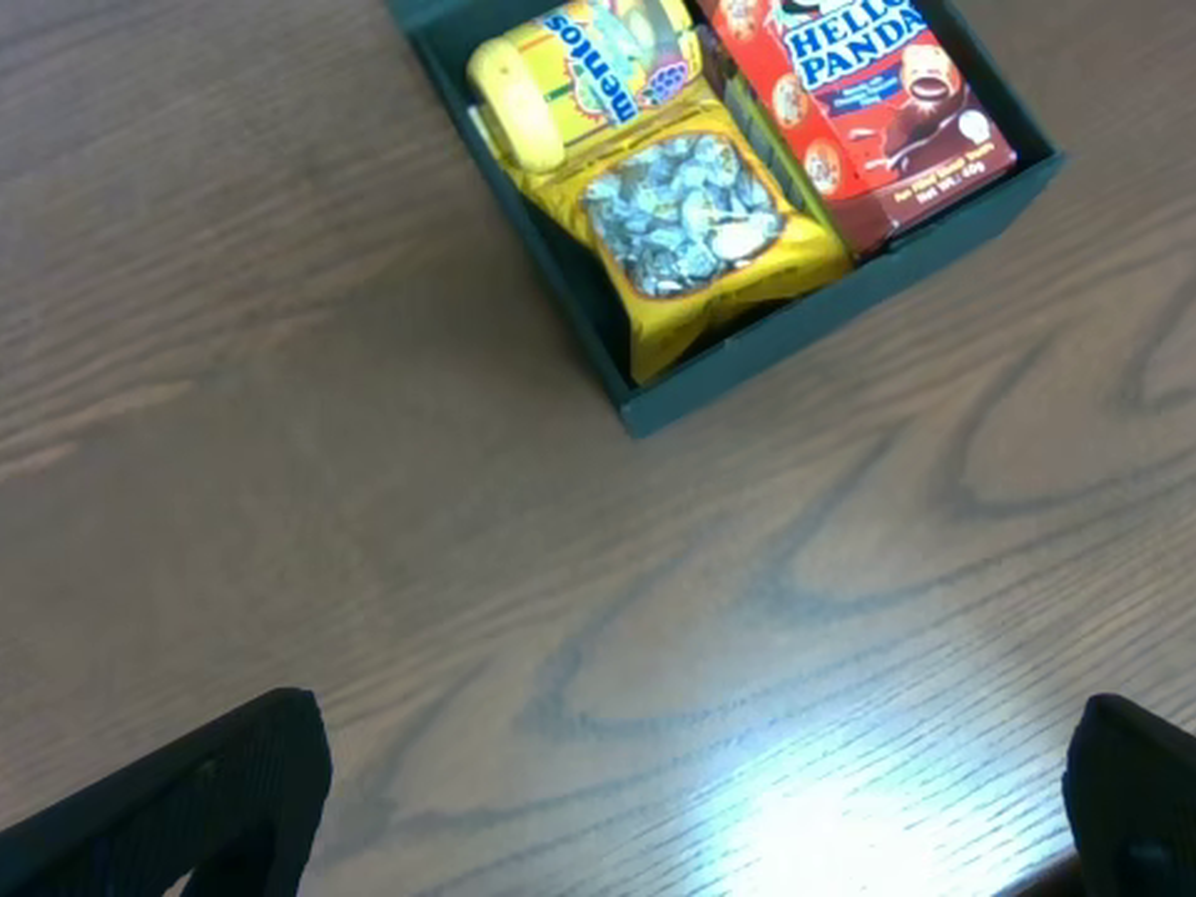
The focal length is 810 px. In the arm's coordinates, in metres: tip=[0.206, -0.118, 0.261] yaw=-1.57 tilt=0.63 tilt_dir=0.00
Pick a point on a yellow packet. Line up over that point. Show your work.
Yellow packet: at (669, 198)
Where the gripper would land: (685, 634)
Gap right in the picture ≈ -0.009 m
Gap up in the picture ≈ 0.187 m
Picture right, in the arm's axes = (cos(yaw), sin(yaw)) = (cos(-1.57), sin(-1.57)) = (0.001, -1.000)
Picture up, in the arm's axes = (-sin(yaw), cos(yaw)) = (1.000, 0.001)
Move = gap right * picture right + gap up * picture up = -0.009 * (0.001, -1.000) + 0.187 * (1.000, 0.001) = (0.187, 0.009) m
Target = tip + move = (0.206, -0.118) + (0.187, 0.009) = (0.393, -0.109) m
Distance to move = sqrt(0.187^2 + 0.009^2) = 0.187 m
Lined up before moving (within 0.02 m)? 0.187 >= 0.02, so no
